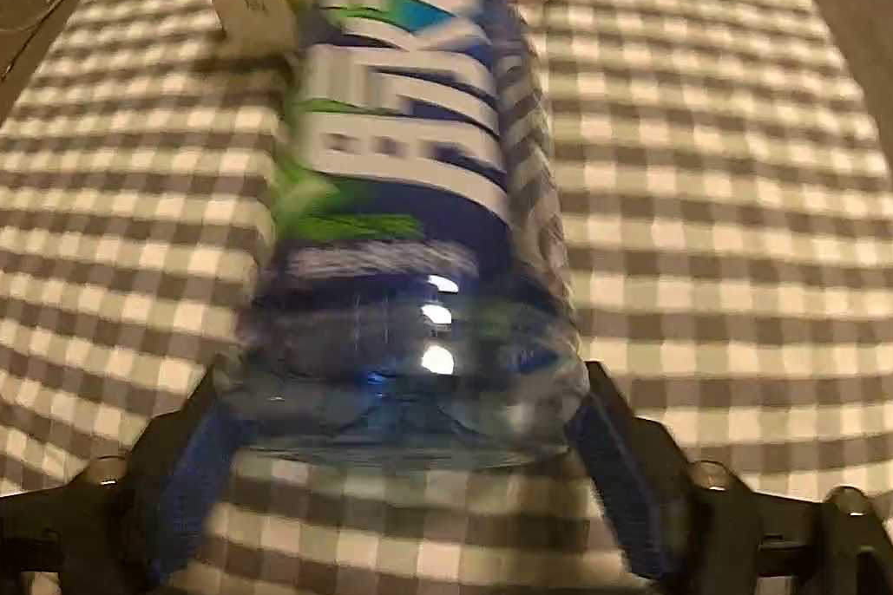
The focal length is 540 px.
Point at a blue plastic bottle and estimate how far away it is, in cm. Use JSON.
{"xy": [407, 325], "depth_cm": 7.9}
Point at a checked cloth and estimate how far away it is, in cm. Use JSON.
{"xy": [749, 298], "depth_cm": 13.3}
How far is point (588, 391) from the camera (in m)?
0.093
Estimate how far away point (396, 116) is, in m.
0.095
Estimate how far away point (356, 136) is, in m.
0.094
